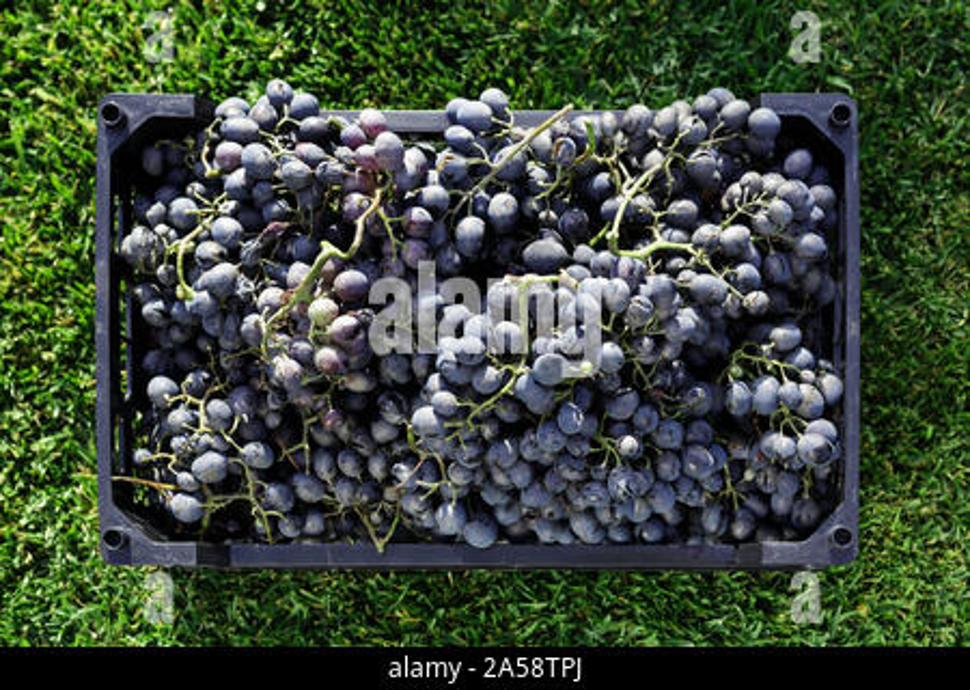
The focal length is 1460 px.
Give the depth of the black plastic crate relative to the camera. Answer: Seen from the camera, the black plastic crate lies at a depth of 39.1 inches.
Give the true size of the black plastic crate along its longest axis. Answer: In the real world, the longest dimension of the black plastic crate is about 19.7 inches.
